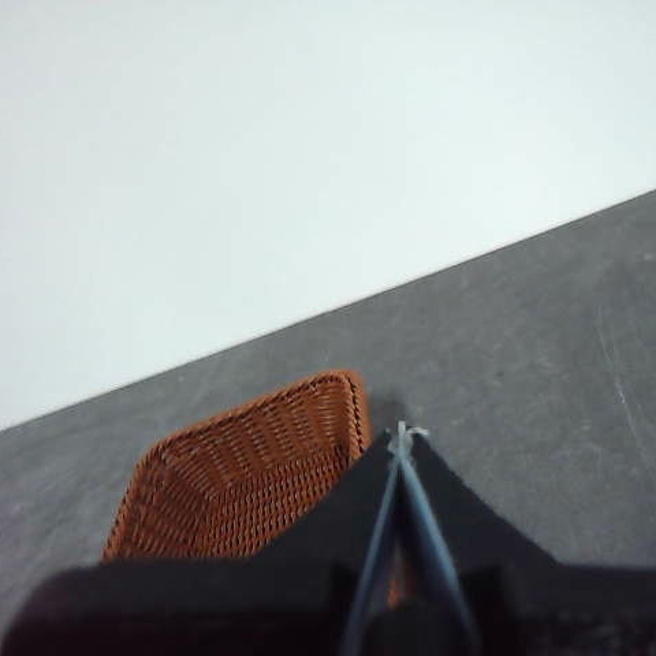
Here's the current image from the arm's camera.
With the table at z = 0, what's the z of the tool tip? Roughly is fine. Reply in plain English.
The drop is 23 centimetres.

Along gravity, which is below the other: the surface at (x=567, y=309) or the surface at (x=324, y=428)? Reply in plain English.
The surface at (x=567, y=309) is lower.

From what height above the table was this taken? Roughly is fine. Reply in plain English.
It's 31 centimetres up.

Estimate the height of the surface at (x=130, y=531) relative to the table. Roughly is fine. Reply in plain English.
It's 7 centimetres up.

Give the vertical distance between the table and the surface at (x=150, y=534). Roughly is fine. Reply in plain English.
It's 6 centimetres up.

